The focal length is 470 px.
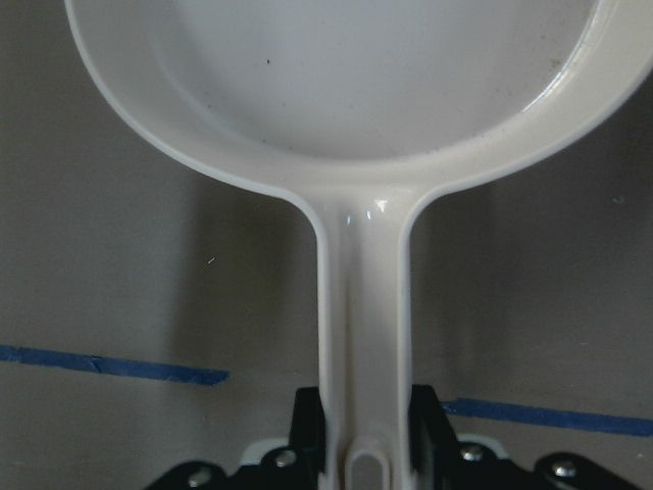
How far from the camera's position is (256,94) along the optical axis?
0.664 ft

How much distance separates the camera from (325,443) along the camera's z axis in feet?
0.447

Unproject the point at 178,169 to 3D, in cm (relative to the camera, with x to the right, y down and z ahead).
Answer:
(-8.6, -4.3, 27.1)

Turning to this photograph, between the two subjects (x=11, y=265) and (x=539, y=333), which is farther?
(x=11, y=265)

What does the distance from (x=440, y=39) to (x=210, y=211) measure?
0.496ft

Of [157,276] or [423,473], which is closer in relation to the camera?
[423,473]

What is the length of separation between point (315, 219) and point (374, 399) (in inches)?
2.23

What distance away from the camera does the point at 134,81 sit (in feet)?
0.579

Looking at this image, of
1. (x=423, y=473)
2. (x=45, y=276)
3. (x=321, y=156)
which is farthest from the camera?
(x=45, y=276)

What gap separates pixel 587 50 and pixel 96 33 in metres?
0.184

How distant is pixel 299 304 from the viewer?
0.898 feet

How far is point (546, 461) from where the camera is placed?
0.109 m

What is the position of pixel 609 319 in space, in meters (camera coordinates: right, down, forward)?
(0.153, 0.040, 0.257)

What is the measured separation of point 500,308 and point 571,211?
2.52 inches

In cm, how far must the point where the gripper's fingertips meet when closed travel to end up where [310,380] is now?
12.2

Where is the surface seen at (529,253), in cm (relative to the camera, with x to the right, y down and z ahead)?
(10.9, 0.5, 25.7)

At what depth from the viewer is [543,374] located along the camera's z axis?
264 millimetres

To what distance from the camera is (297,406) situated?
143 mm

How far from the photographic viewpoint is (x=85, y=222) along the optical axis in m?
0.280

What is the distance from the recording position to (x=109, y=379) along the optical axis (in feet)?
0.955

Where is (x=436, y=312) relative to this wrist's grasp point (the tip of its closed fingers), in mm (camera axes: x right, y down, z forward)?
(49, -20, 106)

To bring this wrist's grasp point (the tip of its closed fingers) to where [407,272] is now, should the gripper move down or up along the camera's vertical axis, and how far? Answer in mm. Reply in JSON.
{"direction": "up", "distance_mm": 49}

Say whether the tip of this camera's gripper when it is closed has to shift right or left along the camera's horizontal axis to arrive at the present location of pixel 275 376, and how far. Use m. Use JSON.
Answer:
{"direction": "left", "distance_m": 0.043}

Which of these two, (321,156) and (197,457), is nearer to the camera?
(321,156)

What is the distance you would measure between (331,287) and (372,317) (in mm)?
16

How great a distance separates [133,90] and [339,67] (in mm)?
84

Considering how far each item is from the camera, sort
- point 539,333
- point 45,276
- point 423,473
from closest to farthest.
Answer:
point 423,473, point 539,333, point 45,276
